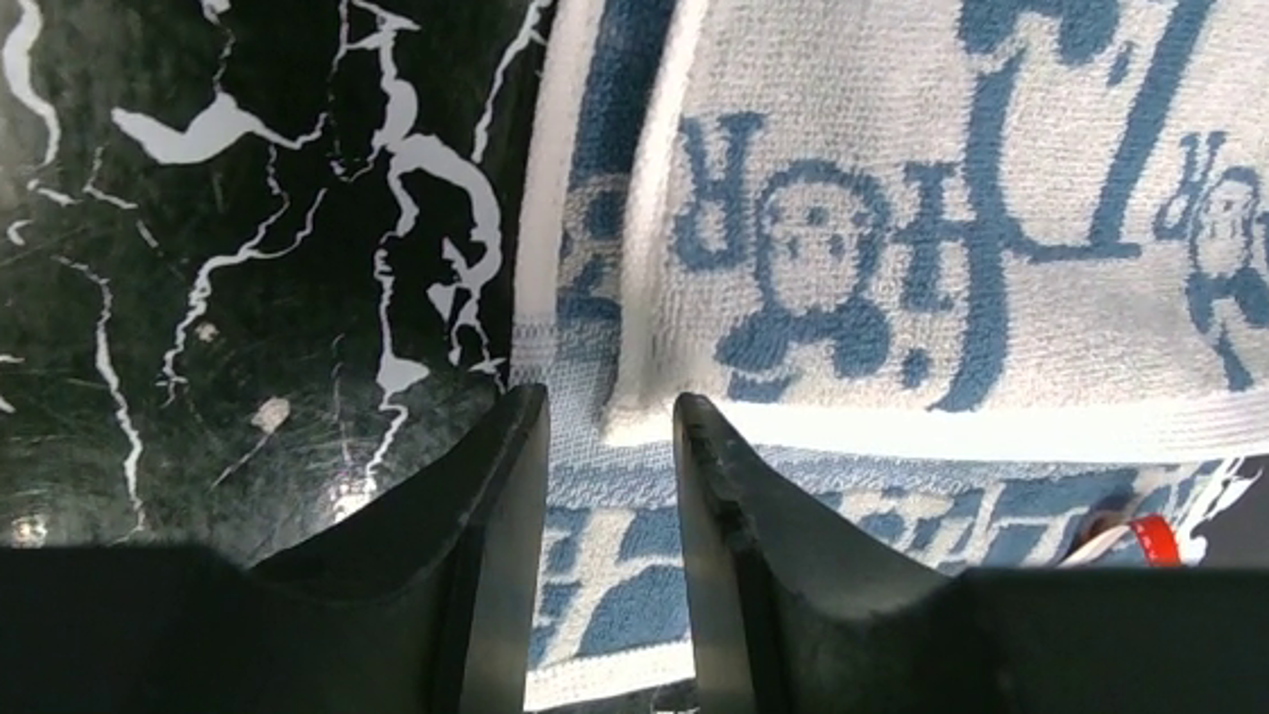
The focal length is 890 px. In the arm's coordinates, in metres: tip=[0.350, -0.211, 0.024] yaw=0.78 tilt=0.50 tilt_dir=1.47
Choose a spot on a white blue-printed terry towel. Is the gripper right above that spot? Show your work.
White blue-printed terry towel: pixel (989, 191)
Where the gripper would land: (591, 386)
Error right in the picture: about 0.070 m
Error up in the picture: about 0.031 m
Picture right, in the arm's axes = (cos(yaw), sin(yaw)) = (cos(0.78), sin(0.78)) = (0.711, 0.703)
Picture up, in the arm's axes = (-sin(yaw), cos(yaw)) = (-0.703, 0.711)
Move = error right * picture right + error up * picture up = 0.070 * (0.711, 0.703) + 0.031 * (-0.703, 0.711) = (0.028, 0.071) m
New position = tip + move = (0.350, -0.211) + (0.028, 0.071) = (0.378, -0.140) m
Length of the move = sqrt(0.028^2 + 0.071^2) = 0.076 m
Lined up (within 0.02 m)? 0.076 >= 0.02, so no
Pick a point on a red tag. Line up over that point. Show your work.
Red tag: pixel (1154, 533)
Where the gripper would land: (591, 386)
Error right in the picture: about 0.182 m
Error up in the picture: about -0.104 m
Picture right, in the arm's axes = (cos(yaw), sin(yaw)) = (cos(0.78), sin(0.78)) = (0.711, 0.703)
Picture up, in the arm's axes = (-sin(yaw), cos(yaw)) = (-0.703, 0.711)
Move = error right * picture right + error up * picture up = 0.182 * (0.711, 0.703) + (-0.104) * (-0.703, 0.711) = (0.203, 0.054) m
New position = tip + move = (0.350, -0.211) + (0.203, 0.054) = (0.553, -0.157) m
Length of the move = sqrt(0.203^2 + 0.054^2) = 0.210 m
Lined up before the move (within 0.02 m)? 0.210 >= 0.02, so no
